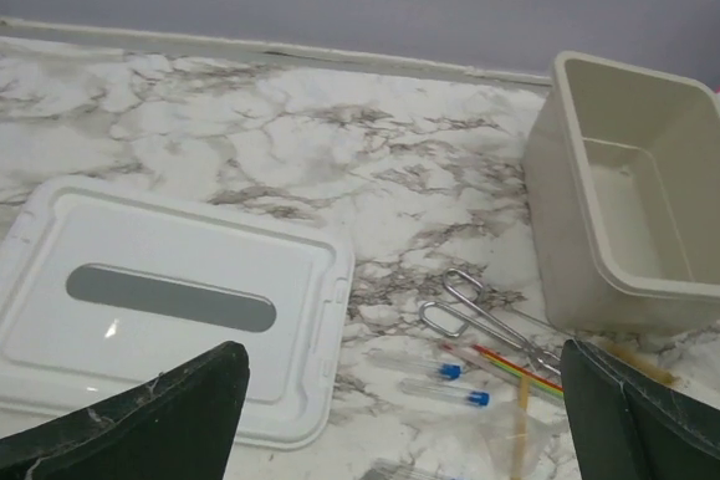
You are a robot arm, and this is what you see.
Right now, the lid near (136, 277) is 39.9 cm from the gripper tips.
